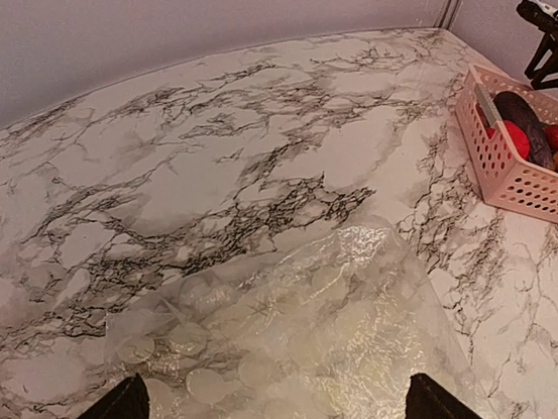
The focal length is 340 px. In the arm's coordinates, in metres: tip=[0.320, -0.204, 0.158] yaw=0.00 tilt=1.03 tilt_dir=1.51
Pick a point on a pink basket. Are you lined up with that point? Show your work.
Pink basket: pixel (514, 184)
Spot straight below the gripper: (256, 414)
Error right in the picture ≈ 0.280 m
Error up in the picture ≈ 0.201 m
Picture right, in the arm's axes = (cos(yaw), sin(yaw)) = (cos(0.00), sin(0.00)) = (1.000, 0.000)
Picture up, in the arm's axes = (-sin(yaw), cos(yaw)) = (0.000, 1.000)
Move = error right * picture right + error up * picture up = 0.280 * (1.000, 0.000) + 0.201 * (0.000, 1.000) = (0.280, 0.201) m
Target = tip + move = (0.320, -0.204) + (0.280, 0.201) = (0.600, -0.003) m
Length of the move = sqrt(0.280^2 + 0.201^2) = 0.345 m
Lined up (within 0.02 m)? 0.345 >= 0.02, so no
